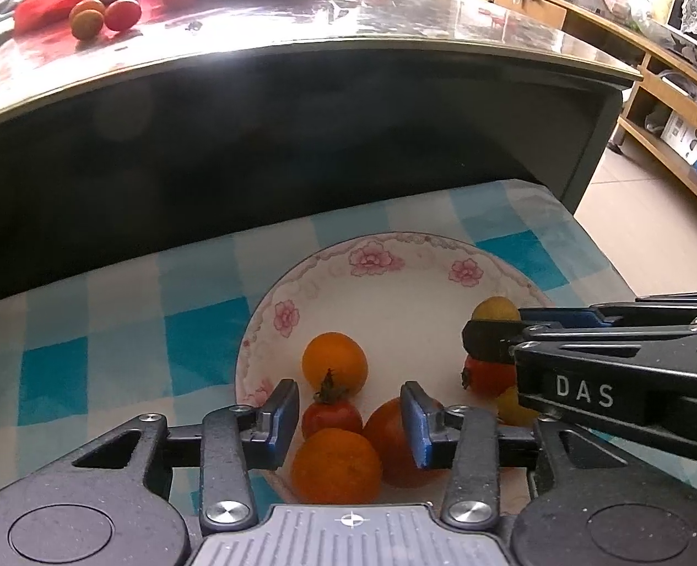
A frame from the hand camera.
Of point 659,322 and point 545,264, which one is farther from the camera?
Point 545,264

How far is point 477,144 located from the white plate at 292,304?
0.189 metres

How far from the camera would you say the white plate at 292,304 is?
0.226 metres

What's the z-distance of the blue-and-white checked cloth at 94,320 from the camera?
0.236 metres

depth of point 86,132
0.180 metres

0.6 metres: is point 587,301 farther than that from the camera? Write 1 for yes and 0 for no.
0

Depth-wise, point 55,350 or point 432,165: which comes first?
Point 55,350

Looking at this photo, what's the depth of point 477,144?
0.294 metres

